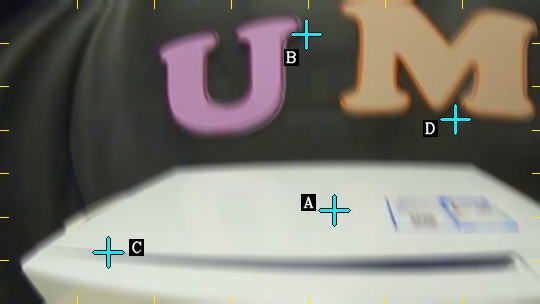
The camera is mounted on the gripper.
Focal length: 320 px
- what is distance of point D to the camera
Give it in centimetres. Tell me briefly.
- It's 47.4 centimeters away.
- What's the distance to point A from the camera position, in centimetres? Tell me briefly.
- Roughly 22.2 centimeters from the viewpoint.
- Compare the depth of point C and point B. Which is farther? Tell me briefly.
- My answer is point B.
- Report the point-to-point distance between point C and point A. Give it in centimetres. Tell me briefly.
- Around 16.4 centimeters.
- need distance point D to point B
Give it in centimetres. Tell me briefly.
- About 31.1 centimeters apart.
